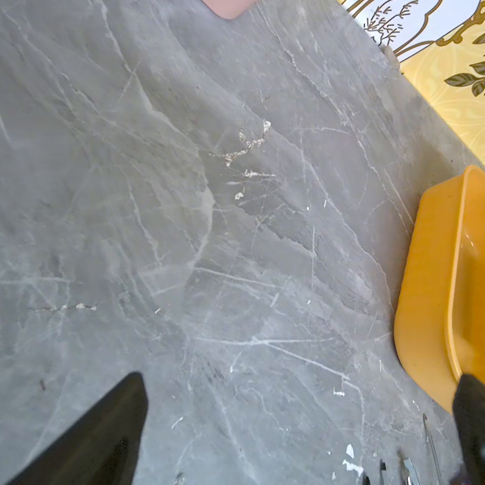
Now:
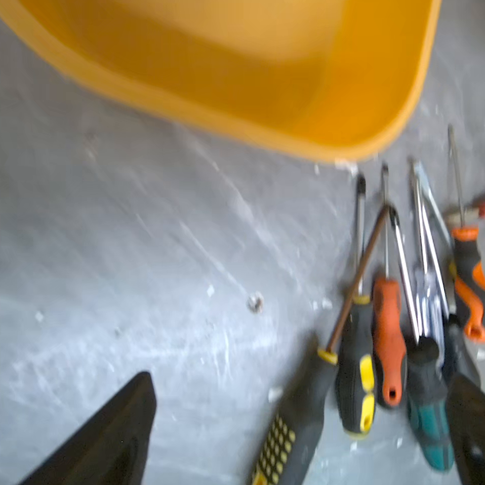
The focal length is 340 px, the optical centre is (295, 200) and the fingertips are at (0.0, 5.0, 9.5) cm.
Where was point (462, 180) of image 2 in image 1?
[440, 464]
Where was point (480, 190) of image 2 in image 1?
[453, 473]
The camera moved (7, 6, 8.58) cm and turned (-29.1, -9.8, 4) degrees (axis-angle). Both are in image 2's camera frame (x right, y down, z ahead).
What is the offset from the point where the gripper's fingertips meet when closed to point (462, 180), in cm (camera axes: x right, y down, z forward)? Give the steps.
Match in image 1: (440, 464)
Lens distortion: small, but non-square pixels can throw off triangulation
Depth by eye ≈ 28.2 cm
Right of the camera = (x − centre x) × depth / focal length = (462 − 295) × 28.2 / 340 = 13.9 cm
Down from the camera = (y − centre y) × depth / focal length = (180 − 200) × 28.2 / 340 = -1.7 cm
Offset = (right, down, depth) − fingertips = (13.9, -1.7, 28.2) − (0.0, 5.0, 9.5) = (13.9, -6.7, 18.7) cm
Would the fingertips close on that exact spot? no
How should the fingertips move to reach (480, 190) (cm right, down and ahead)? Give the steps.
Match in image 1: (453, 473)
Lens distortion: small, but non-square pixels can throw off triangulation
Depth by eye ≈ 29.5 cm
Right of the camera = (x − centre x) × depth / focal length = (480 − 295) × 29.5 / 340 = 16.1 cm
Down from the camera = (y − centre y) × depth / focal length = (190 − 200) × 29.5 / 340 = -0.9 cm
Offset = (right, down, depth) − fingertips = (16.1, -0.9, 29.5) − (0.0, 5.0, 9.5) = (16.1, -5.9, 20.0) cm
Would the fingertips close on that exact spot? no
